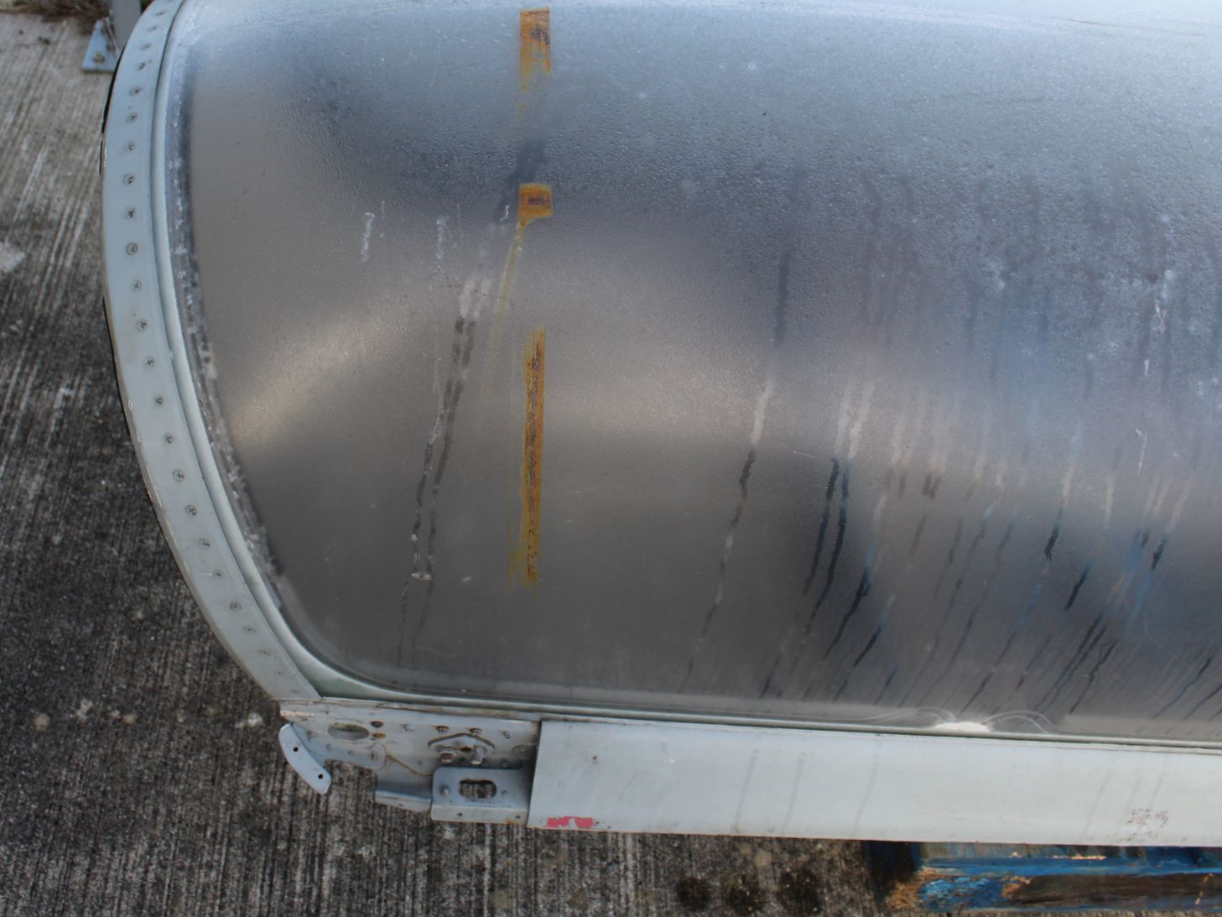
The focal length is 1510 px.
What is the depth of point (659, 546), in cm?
136.8
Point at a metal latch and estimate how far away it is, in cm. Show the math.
Location: (482, 795)
Endpoints: (432, 795), (532, 794)
Apparent size = √((532 − 432)² + (795 − 794)²) = 100 px
Real size ≈ 10.6 cm
Depth = focal length × real size / apparent size = 1510 × 10.6 / 100 = 160.1 cm
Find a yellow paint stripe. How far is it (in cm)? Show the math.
Location: (532, 457)
Endpoints: (529, 582), (535, 328)
Apparent size = √((535 − 529)² + (582 − 328)²) = 254 px
Real size ≈ 22.7 cm
Depth = focal length × real size / apparent size = 1510 × 22.7 / 254 = 134.9 cm
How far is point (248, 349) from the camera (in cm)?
137.8
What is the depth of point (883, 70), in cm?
141.1
